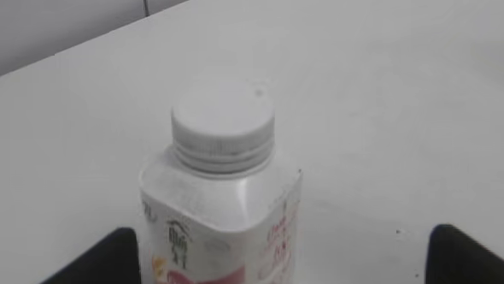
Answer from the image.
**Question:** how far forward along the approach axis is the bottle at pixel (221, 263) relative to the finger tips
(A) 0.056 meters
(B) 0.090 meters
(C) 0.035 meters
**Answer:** (C)

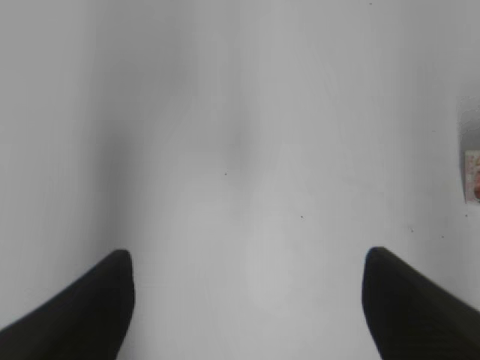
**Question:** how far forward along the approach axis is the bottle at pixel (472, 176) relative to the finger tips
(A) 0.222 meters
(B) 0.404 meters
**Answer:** (A)

